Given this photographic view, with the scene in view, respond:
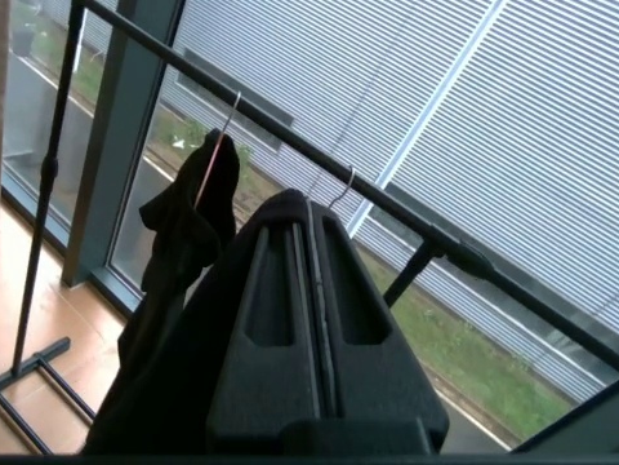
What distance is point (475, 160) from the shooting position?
38.85 inches

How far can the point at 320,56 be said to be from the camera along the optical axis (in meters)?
1.07

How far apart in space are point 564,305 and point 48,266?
1.78 meters

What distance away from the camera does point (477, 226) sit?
3.369 ft

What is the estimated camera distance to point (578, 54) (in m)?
0.84

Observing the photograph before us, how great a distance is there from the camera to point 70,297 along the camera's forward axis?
1576mm

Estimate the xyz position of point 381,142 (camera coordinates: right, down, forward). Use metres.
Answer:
(0.176, -0.225, 1.069)

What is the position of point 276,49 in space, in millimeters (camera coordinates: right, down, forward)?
(-90, -491, 1115)

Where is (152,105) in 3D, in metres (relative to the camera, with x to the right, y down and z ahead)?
(-0.524, -0.425, 1.346)

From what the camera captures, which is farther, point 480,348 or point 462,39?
point 480,348

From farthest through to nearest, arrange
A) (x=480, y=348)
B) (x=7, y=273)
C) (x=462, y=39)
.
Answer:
(x=7, y=273) → (x=480, y=348) → (x=462, y=39)

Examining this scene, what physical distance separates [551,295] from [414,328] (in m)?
0.34

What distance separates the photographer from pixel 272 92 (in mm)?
1157

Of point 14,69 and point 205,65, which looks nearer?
point 205,65

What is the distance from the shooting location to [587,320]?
3.206ft

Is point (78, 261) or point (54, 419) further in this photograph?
point (78, 261)

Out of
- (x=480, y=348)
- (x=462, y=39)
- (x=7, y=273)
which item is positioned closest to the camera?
(x=462, y=39)

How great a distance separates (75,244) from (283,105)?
3.189 ft

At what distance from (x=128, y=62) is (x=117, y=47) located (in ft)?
0.16

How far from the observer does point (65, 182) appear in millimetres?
1690

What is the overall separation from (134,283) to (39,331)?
1.293 feet

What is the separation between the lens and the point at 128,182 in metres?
1.49

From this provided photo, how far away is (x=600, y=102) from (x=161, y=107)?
117.1 cm
